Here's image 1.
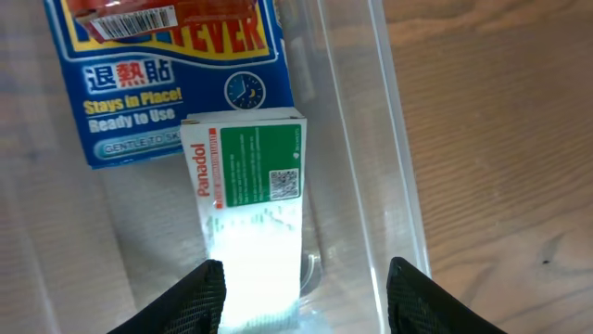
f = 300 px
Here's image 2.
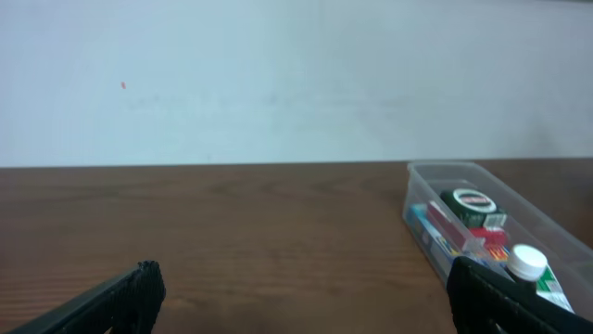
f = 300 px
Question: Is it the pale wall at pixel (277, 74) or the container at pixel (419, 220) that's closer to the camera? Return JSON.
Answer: {"answer": "container"}

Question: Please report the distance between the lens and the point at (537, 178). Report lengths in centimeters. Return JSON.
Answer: {"answer_cm": 68.1}

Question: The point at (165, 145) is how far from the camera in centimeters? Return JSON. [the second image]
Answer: {"answer_cm": 62.1}

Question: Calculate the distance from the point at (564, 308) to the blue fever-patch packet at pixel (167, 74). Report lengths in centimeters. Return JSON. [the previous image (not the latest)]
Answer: {"answer_cm": 35.6}

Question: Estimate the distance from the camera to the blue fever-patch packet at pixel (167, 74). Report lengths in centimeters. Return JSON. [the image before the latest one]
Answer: {"answer_cm": 14.1}

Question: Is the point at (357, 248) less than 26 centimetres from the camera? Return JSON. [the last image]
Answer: {"answer": false}

